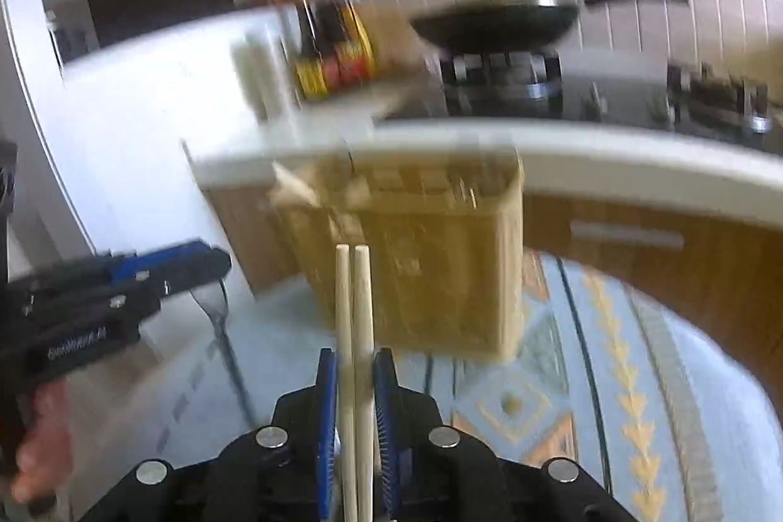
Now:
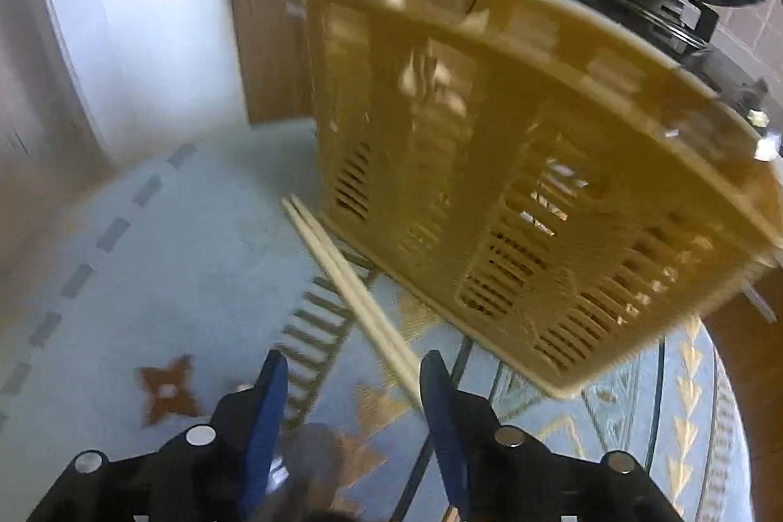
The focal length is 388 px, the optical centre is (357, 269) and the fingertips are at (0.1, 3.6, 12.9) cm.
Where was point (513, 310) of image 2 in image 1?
[437, 320]
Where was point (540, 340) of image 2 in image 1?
[462, 330]
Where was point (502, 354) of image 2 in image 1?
[450, 350]
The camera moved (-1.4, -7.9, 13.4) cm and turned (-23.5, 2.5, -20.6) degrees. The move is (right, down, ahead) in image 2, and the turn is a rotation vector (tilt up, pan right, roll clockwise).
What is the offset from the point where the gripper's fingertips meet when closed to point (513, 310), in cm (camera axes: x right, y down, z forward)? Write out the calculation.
In image 1: (437, 320)
Lens distortion: small
With the camera's turn undone = (437, 320) rotated by (23.5, -2.5, 20.6) degrees = (426, 184)
Shift in y = 184 - 310 = -126 px
Pixels from centre = 184 - 269 = -85 px
Depth = (focal length * move down - pixels from centre * move ahead) / shift = (388 * (-7.9) - (-85) * 13.4) / (-126) = (-3065.2 - (-1139)) / (-126) = -1926.2 / (-126) = 15.3 cm
Right of the camera: about 6.6 cm
Down from the camera: about 1.7 cm
From the fingertips = (right, down, depth) - fingertips = (6.6, 1.7, 15.3) - (0.1, 3.6, 12.9) = (6.5, -1.9, 2.4) cm
Between the fingers? no
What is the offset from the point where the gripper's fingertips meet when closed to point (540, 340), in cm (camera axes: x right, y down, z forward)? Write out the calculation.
In image 1: (462, 330)
Lens distortion: large, but it has little effect on this depth
With the camera's turn undone = (462, 330) rotated by (23.5, -2.5, 20.6) degrees = (445, 202)
Shift in y = 202 - 340 = -138 px
Pixels from centre = 202 - 269 = -67 px
Depth = (focal length * move down - pixels from centre * move ahead) / shift = (388 * (-7.9) - (-67) * 13.4) / (-138) = (-3065.2 - (-897.8)) / (-138) = -2167.4 / (-138) = 15.7 cm
Right of the camera: about 8.1 cm
Down from the camera: about 3.2 cm
From the fingertips = (right, down, depth) - fingertips = (8.1, 3.2, 15.7) - (0.1, 3.6, 12.9) = (8.0, -0.4, 2.8) cm
Between the fingers? no
